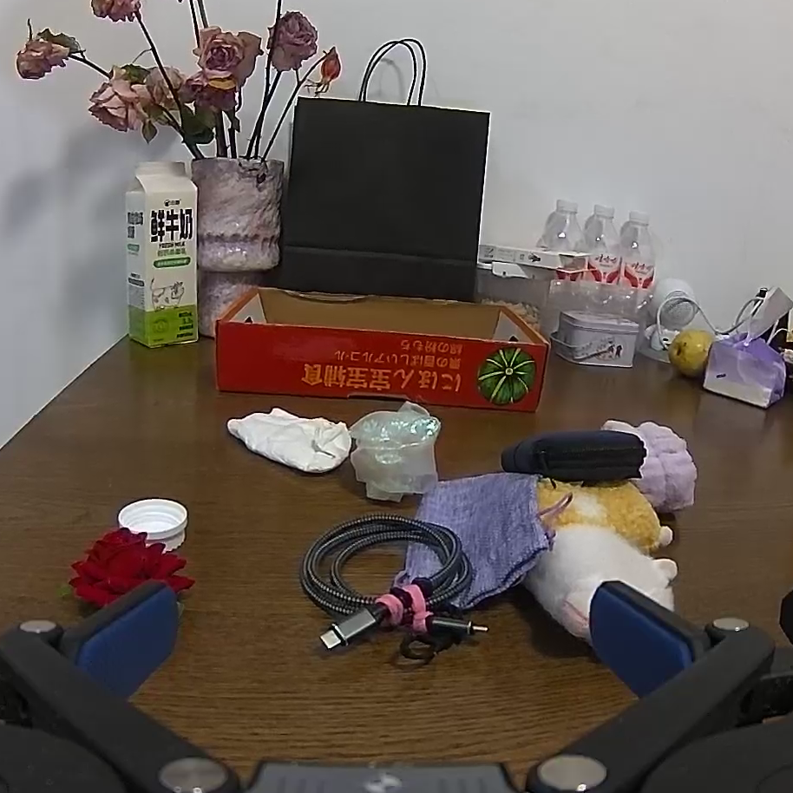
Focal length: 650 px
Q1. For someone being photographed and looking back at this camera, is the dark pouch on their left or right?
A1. left

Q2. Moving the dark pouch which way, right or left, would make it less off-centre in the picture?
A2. left

